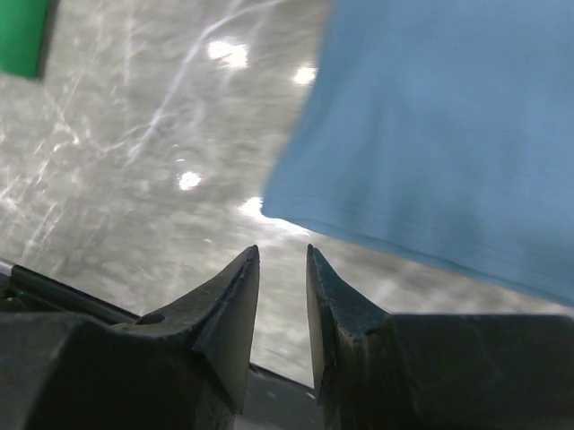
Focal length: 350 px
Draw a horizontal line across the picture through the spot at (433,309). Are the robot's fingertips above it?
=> yes
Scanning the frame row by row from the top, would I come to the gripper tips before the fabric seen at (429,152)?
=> no
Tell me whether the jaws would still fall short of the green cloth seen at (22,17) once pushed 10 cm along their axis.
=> yes
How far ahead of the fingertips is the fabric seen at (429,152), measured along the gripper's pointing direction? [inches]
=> 3.4 in
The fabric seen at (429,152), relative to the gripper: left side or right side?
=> right
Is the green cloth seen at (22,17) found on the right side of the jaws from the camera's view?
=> no
